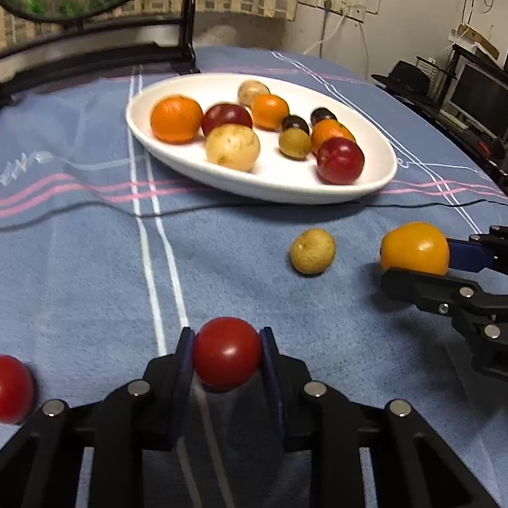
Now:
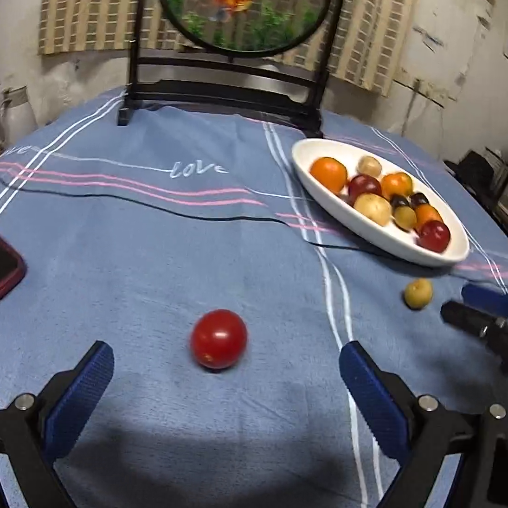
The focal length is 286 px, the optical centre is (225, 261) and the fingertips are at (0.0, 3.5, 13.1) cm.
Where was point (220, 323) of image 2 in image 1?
out of view
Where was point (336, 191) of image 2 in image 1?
[184, 136]
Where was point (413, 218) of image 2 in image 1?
[305, 141]
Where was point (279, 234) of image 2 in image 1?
[93, 221]
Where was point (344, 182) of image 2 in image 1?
[196, 121]
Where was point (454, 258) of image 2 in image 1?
[374, 183]
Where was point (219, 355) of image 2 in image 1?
out of view
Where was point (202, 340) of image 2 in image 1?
out of view
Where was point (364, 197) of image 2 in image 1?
[214, 133]
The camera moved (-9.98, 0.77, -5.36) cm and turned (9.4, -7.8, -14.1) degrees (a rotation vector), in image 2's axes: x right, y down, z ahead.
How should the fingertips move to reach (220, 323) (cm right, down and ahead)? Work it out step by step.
Same point in image 1: out of view, so can't triangulate
Depth ≈ 14.2 cm
Right of the camera = (x - centre x) · depth / focal length = (220 - 225) · 14.2 / 286 = -0.2 cm
Down from the camera = (y - centre y) · depth / focal length = (323 - 261) · 14.2 / 286 = 3.1 cm
From the fingertips = (right, down, depth) - fingertips = (-0.2, 3.1, 14.2) - (0.0, 3.5, 13.1) = (-0.2, -0.4, 1.1) cm
Between the fingers? maybe
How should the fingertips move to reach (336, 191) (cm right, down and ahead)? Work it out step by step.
Same point in image 1: (184, 136)
Lens distortion: too large to triangulate
Depth ≈ 28.6 cm
Right of the camera ≈ 12.0 cm
Down from the camera ≈ -7.6 cm
From the fingertips = (right, down, depth) - fingertips = (12.0, -7.6, 28.6) - (0.0, 3.5, 13.1) = (12.0, -11.1, 15.5) cm
Between the fingers? no
